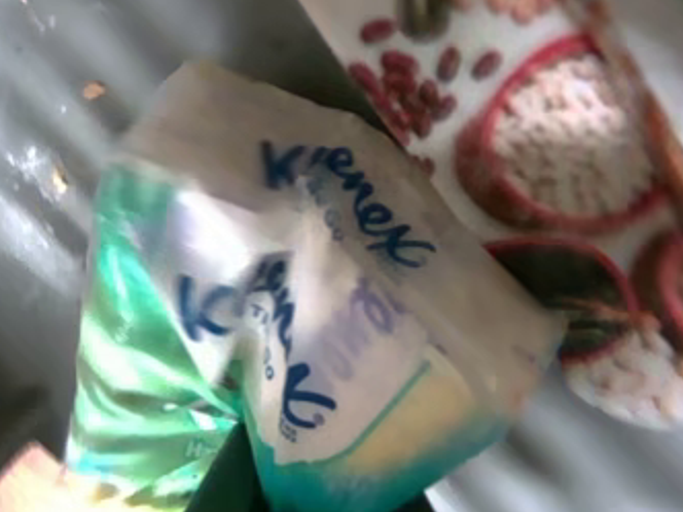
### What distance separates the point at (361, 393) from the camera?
It's 67 mm away.

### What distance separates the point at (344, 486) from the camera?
It's 69 mm away.

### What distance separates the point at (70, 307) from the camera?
It's 108 mm away.

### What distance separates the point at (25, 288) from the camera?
It's 108 mm away.

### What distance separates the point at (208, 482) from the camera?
It's 75 mm away.

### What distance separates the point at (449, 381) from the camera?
It's 65 mm away.

